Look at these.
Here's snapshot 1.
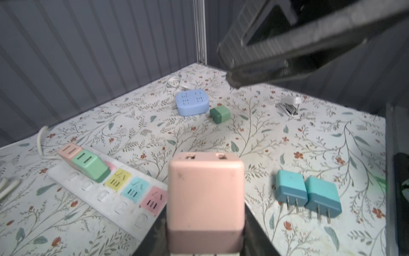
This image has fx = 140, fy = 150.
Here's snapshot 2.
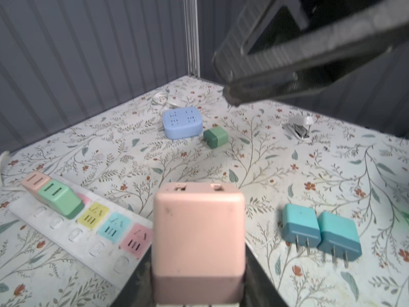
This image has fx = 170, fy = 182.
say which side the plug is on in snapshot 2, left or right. Right
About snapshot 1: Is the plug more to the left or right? Right
